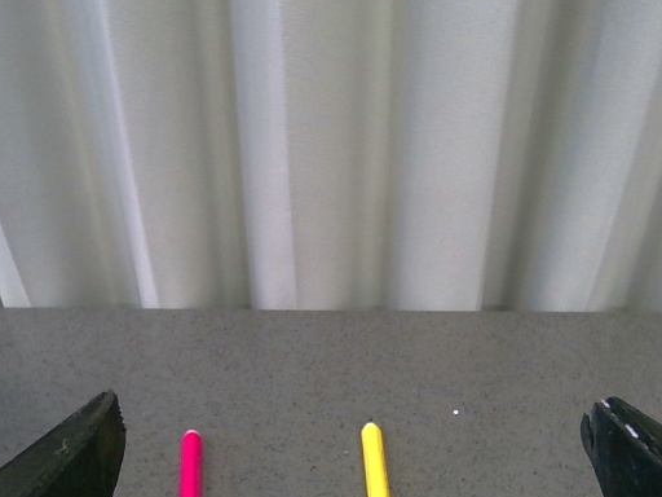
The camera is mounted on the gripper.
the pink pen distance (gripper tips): 32 cm
